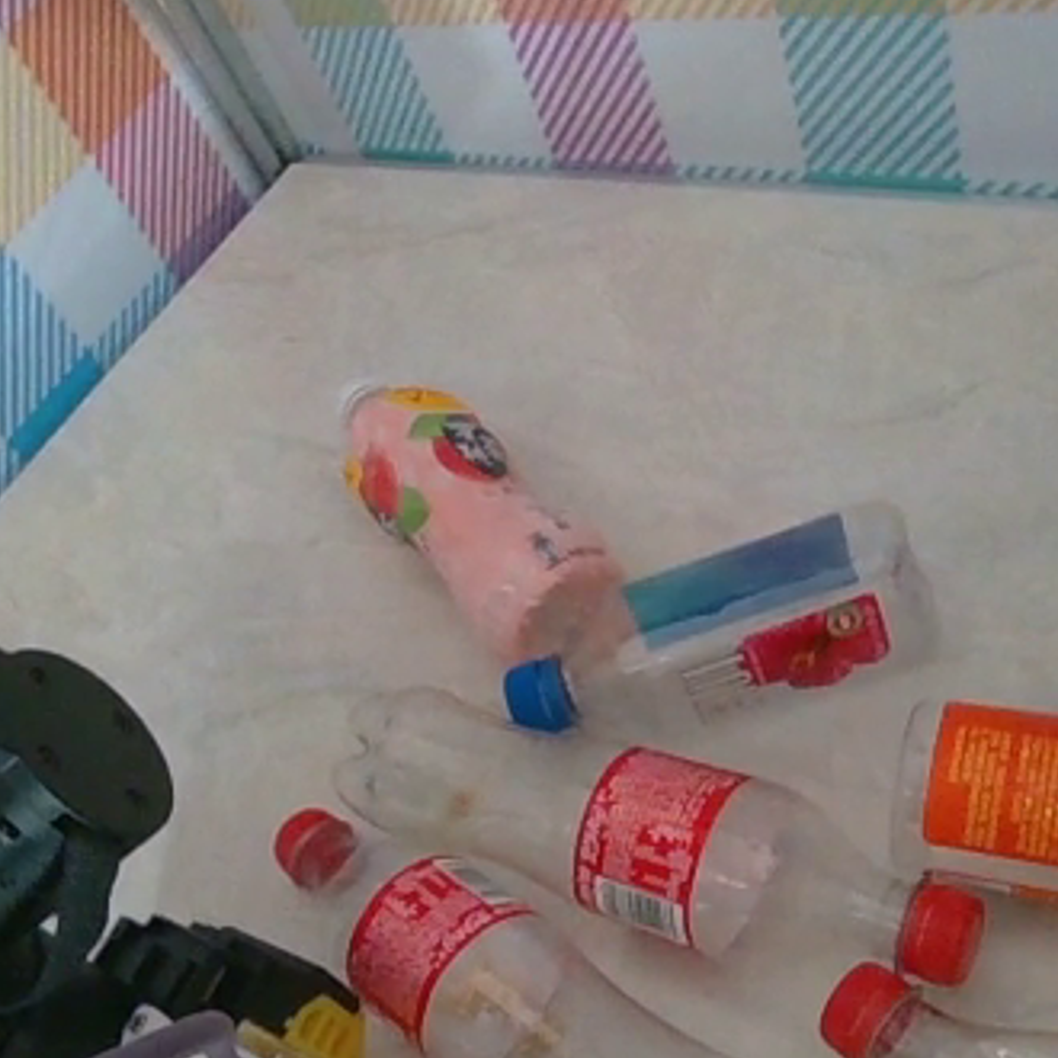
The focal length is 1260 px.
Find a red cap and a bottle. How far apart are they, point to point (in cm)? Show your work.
Red cap: pixel (947, 918), depth ≈ 37.7 cm
Bottle: pixel (1046, 806), depth ≈ 37.0 cm
Difference across the image ≈ 4.4 cm
Depth difference = 37.7 - 37.0 = 0.7 cm
Straight-line distance = √(difference across the image² + depth difference²) = √(4.4² + 0.7²) = 4.5 cm
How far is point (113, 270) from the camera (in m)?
0.865
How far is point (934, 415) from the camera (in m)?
0.547
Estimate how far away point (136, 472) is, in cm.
73.5
